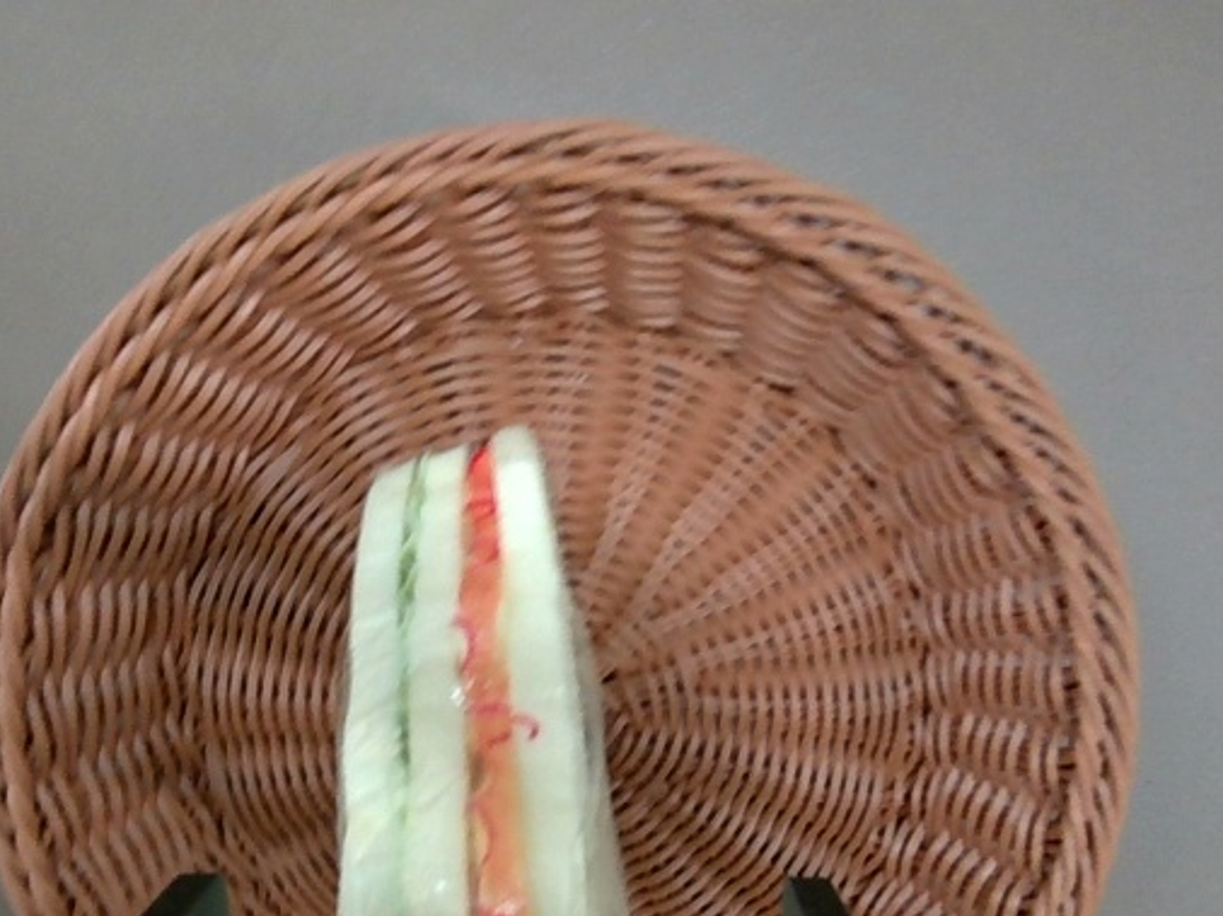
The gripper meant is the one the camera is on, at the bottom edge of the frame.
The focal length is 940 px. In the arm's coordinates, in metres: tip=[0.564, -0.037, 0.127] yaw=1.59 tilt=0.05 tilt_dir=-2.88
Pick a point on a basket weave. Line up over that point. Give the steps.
Basket weave: pixel (842, 549)
Where the gripper would land: (518, 857)
Gap right in the image ≈ 0.086 m
Gap up in the image ≈ 0.050 m
Image right, in the arm's axes = (cos(yaw), sin(yaw)) = (cos(1.59), sin(1.59)) = (-0.019, 1.000)
Image up, in the arm's axes = (-sin(yaw), cos(yaw)) = (-1.000, -0.019)
Move = gap right * image right + gap up * image up = 0.086 * (-0.019, 1.000) + 0.050 * (-1.000, -0.019) = (-0.052, 0.085) m
Goal = tip + move = (0.564, -0.037) + (-0.052, 0.085) = (0.512, 0.048) m
Distance to move = sqrt((-0.052)^2 + 0.085^2) = 0.100 m
Lined up before the move (within 0.02 m)? 0.100 >= 0.02, so no
